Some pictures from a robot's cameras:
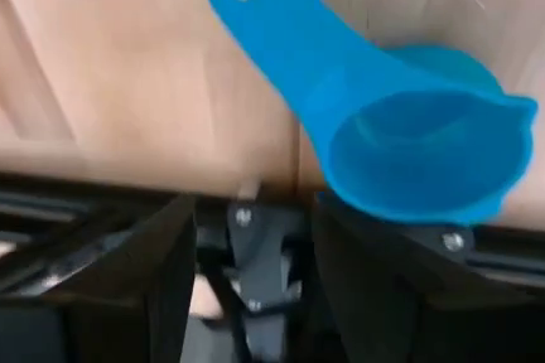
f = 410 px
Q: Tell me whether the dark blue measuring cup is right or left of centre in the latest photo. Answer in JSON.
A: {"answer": "right"}
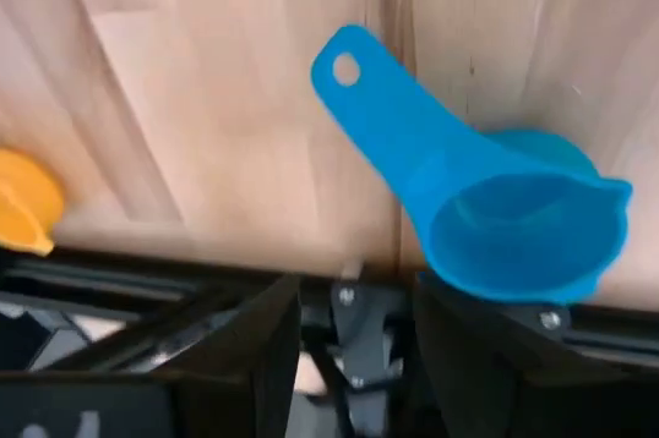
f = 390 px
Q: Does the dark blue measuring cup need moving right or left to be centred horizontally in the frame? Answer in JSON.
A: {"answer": "left"}
